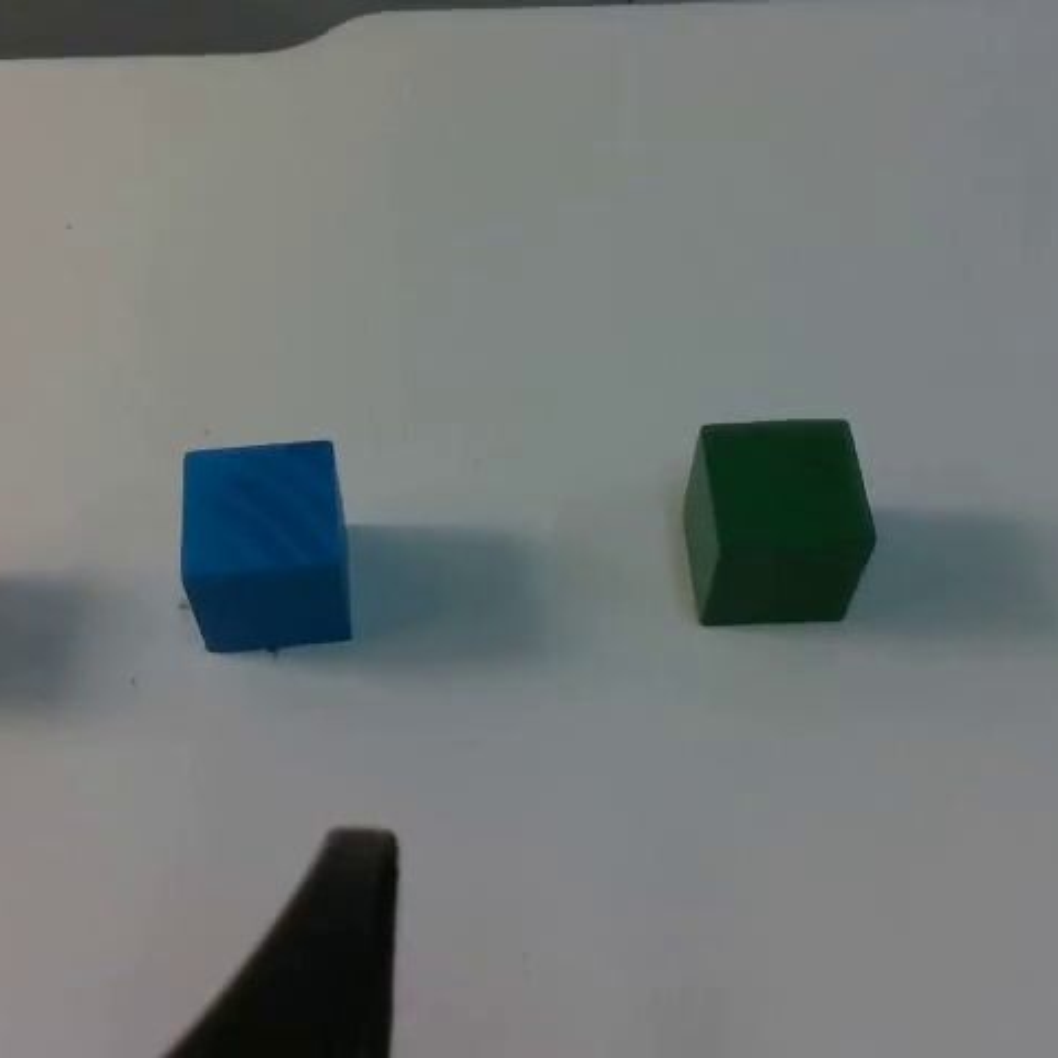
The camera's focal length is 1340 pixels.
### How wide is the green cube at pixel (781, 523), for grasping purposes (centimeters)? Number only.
6.4

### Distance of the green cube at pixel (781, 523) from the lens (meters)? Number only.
0.419

